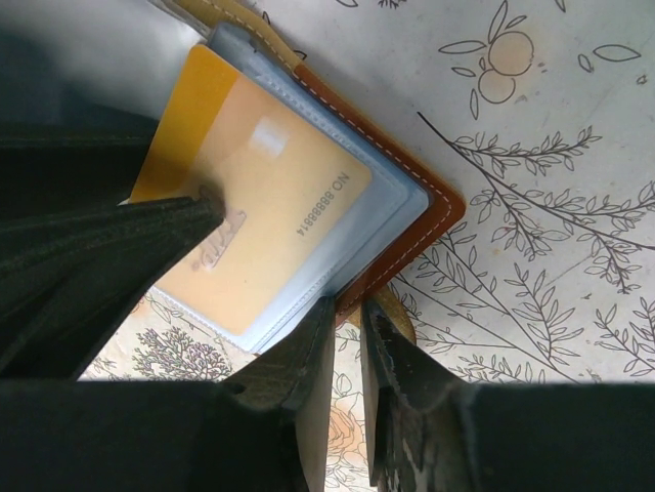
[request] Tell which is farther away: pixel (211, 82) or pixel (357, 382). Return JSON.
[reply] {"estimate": "pixel (357, 382)"}
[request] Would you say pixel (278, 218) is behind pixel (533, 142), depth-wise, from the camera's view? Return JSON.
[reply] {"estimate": true}
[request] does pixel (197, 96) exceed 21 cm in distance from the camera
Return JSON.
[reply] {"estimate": false}
